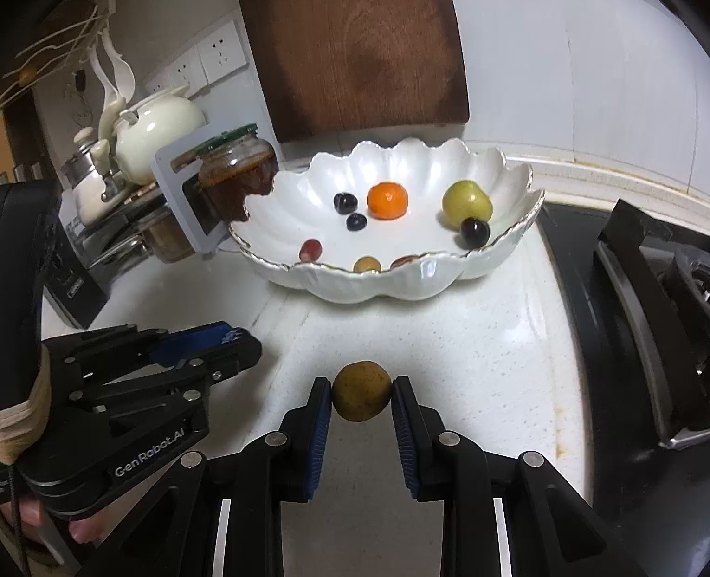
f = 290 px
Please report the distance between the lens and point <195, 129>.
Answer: 33.0 cm from the camera.
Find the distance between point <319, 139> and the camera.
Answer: 38.3 cm or so.
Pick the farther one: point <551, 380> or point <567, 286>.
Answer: It's point <567, 286>.
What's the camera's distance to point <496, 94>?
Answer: About 26.6 cm.
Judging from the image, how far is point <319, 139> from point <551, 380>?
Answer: roughly 40.8 cm
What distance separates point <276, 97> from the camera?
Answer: Roughly 32.3 cm from the viewpoint.
